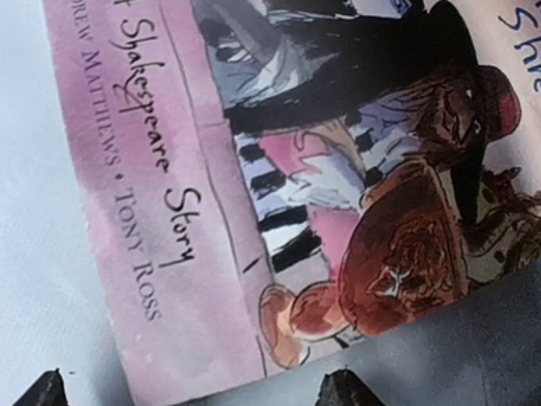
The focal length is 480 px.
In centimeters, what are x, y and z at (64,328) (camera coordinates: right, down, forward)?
(-4.9, 3.2, 10.6)

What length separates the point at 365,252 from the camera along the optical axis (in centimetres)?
12.0

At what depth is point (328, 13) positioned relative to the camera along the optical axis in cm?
12.3

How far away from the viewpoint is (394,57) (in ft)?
0.417

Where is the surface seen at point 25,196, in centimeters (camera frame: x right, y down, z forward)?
(-5.8, -0.1, 10.3)

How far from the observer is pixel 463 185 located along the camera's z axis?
131mm

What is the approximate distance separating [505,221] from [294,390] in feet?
0.257

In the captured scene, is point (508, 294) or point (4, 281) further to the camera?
point (508, 294)

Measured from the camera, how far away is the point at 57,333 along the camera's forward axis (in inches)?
4.14

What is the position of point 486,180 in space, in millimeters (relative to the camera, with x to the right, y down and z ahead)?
(65, -6, 133)

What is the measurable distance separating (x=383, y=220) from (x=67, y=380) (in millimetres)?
89

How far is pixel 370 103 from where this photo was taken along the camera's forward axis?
0.124 metres

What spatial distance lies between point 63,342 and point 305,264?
0.062 meters

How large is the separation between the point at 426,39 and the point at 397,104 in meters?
0.024

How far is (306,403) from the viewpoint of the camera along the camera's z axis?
0.121 m

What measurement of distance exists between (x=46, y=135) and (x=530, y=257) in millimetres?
145

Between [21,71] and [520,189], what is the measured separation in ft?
0.481

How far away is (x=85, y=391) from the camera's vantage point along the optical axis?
0.349ft

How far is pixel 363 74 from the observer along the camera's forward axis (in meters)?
0.124

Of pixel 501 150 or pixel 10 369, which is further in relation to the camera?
pixel 501 150
